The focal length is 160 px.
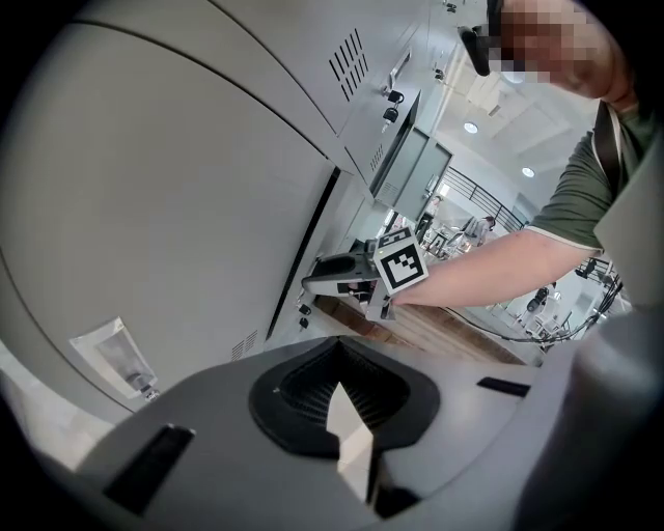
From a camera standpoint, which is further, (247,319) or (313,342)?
(247,319)

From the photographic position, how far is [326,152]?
169 mm

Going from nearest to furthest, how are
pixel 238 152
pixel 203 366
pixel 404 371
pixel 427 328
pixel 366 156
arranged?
pixel 404 371, pixel 238 152, pixel 203 366, pixel 366 156, pixel 427 328

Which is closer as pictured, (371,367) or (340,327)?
(371,367)

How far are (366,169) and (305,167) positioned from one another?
24.8 cm

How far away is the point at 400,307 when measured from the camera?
786 mm

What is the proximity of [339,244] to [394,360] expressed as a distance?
17.98 inches

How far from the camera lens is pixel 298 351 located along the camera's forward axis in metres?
0.084

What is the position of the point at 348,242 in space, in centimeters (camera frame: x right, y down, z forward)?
(6.0, -8.8, 63.7)

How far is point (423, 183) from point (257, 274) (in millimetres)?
803

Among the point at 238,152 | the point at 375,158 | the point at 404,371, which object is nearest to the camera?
the point at 404,371

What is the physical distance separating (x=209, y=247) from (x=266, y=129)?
9.9 cm

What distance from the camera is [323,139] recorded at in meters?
0.148

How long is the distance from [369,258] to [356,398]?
0.190m

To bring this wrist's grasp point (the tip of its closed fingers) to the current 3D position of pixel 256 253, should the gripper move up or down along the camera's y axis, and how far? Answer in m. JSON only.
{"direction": "up", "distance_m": 0.065}

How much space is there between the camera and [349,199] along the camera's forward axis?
350 mm

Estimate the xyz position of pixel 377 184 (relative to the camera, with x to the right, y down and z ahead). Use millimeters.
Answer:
(205, -375, 677)

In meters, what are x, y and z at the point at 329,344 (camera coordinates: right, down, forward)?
(-0.003, 0.052, 0.094)

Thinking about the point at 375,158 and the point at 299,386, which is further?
the point at 375,158

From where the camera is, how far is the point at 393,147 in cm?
60.9

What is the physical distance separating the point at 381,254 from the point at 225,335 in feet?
0.790

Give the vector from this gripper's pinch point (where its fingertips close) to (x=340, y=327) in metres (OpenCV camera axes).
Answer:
(0.022, 0.208, 0.505)

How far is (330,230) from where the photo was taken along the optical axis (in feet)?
1.158

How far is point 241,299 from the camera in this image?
181 mm

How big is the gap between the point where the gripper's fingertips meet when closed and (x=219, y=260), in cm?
12.2

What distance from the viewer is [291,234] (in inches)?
8.33

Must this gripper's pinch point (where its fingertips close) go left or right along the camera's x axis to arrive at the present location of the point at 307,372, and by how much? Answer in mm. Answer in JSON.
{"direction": "left", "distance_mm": 21}
